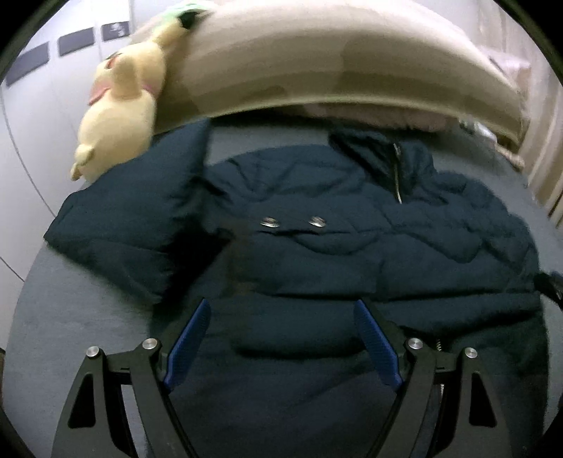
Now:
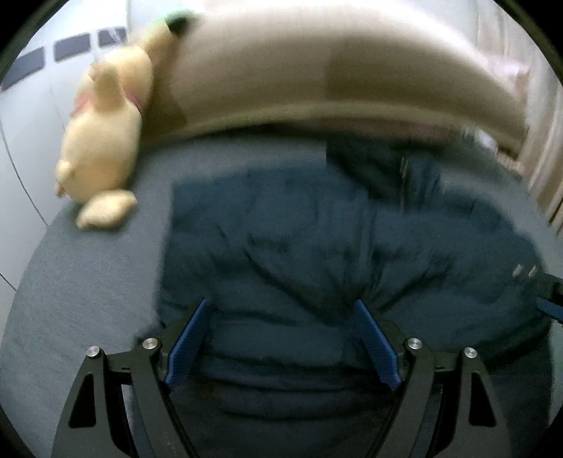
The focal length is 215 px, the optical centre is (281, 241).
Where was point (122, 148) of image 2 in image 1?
[139, 133]
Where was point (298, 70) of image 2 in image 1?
[304, 62]
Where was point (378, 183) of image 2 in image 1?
[376, 166]
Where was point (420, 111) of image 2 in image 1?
[419, 102]
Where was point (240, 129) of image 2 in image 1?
[248, 116]
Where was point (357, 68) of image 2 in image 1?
[360, 61]
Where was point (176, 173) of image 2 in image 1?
hidden
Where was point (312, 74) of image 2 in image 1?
[317, 66]
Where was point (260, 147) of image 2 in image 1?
[268, 133]
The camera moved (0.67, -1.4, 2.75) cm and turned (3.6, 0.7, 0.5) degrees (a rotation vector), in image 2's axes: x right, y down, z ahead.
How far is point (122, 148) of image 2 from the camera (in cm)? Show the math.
Match in image 1: (139, 133)
Lens distortion: too large to triangulate
Depth by eye ≈ 22.8 cm
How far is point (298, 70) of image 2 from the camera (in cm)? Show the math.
Match in image 1: (304, 62)
Lens distortion: too large to triangulate
Depth by eye ≈ 28.4 cm
